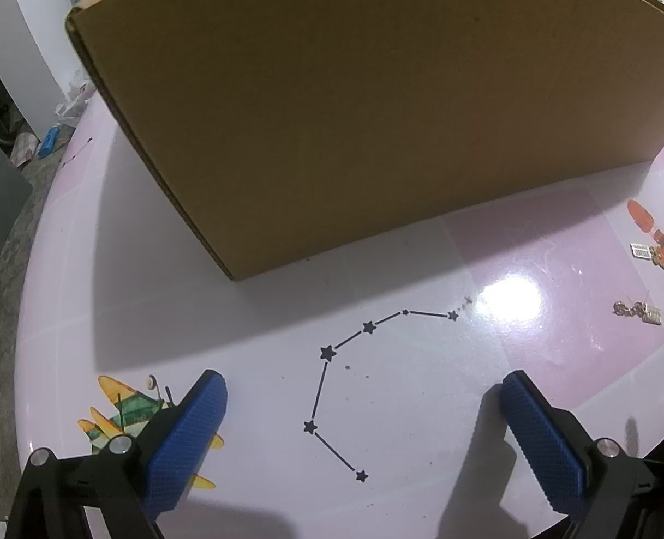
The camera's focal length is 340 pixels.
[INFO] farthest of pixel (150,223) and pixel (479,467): pixel (150,223)
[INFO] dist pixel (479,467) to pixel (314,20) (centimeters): 11.6
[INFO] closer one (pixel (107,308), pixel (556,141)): pixel (556,141)
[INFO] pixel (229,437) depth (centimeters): 9.1
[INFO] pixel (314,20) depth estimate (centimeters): 4.5
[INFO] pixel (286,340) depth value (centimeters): 10.4
